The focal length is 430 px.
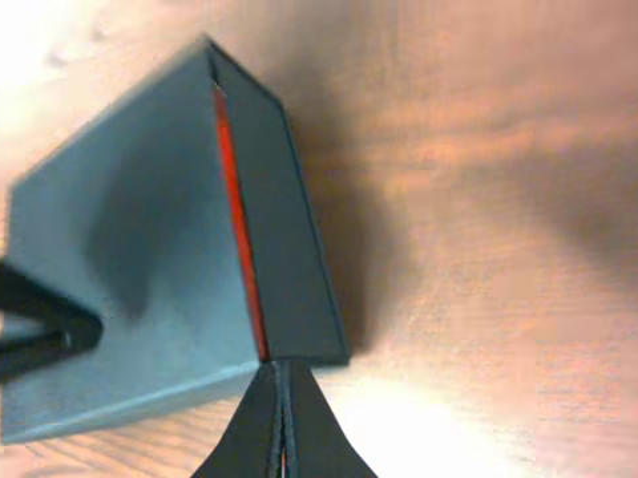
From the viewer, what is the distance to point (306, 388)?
3.08 inches

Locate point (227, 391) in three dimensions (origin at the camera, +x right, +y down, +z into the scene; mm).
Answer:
(-45, 76, 211)

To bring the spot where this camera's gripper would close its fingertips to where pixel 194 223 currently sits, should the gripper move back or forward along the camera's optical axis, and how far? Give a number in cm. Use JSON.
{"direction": "forward", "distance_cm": 9.8}

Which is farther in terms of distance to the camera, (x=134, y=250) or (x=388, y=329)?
(x=388, y=329)

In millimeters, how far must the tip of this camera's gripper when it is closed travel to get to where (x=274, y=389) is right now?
18

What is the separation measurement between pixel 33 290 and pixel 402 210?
7.23 inches

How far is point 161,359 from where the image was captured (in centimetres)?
18.5

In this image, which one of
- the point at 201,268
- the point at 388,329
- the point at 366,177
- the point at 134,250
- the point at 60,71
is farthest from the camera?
the point at 60,71

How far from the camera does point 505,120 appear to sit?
0.232 meters

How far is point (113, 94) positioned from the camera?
40.6 cm

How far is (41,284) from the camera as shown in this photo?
0.162 metres

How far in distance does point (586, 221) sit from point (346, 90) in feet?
0.509

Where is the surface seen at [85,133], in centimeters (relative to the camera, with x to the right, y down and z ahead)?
(-14.9, -6.7, 26.0)

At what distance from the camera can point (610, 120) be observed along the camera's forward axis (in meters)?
0.211

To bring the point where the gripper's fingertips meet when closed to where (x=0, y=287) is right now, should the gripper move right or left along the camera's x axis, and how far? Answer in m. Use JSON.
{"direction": "left", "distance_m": 0.102}

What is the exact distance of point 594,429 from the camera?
0.188 metres

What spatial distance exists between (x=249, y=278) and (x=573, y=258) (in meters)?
0.146

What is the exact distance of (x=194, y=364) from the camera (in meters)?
0.175

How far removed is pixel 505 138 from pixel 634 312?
0.320ft

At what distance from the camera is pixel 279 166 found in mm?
246

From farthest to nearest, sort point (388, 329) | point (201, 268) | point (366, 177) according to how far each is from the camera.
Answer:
point (366, 177)
point (388, 329)
point (201, 268)

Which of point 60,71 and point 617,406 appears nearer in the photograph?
point 617,406

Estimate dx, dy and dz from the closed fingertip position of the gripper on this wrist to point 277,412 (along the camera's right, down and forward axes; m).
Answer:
(0.002, -0.004, -0.020)

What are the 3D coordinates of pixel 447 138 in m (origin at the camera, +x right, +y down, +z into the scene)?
(0.070, -0.055, 0.244)

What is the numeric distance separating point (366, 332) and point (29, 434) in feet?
0.639

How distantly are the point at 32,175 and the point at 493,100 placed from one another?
299 mm
